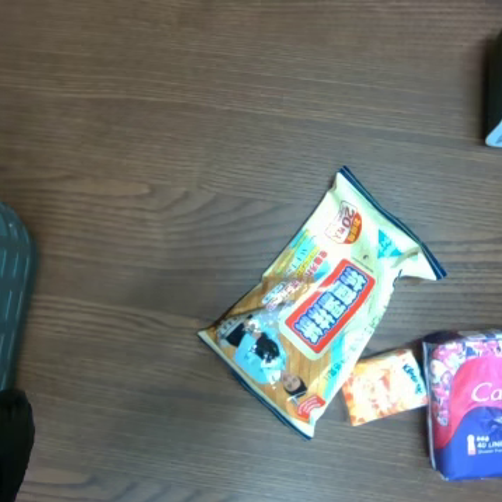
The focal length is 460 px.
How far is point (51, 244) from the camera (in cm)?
45.0
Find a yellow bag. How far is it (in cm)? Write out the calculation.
Location: (290, 337)
Edges: (250, 390), (397, 220)
Apparent size = √((397 − 250)² + (390 − 220)²) = 225 px
Actual size ≈ 20.3 cm
Distance = focal length × actual size ÷ apparent size = 460 × 20.3 ÷ 225 = 41.5 cm
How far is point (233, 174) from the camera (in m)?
0.460
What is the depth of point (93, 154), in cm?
45.9
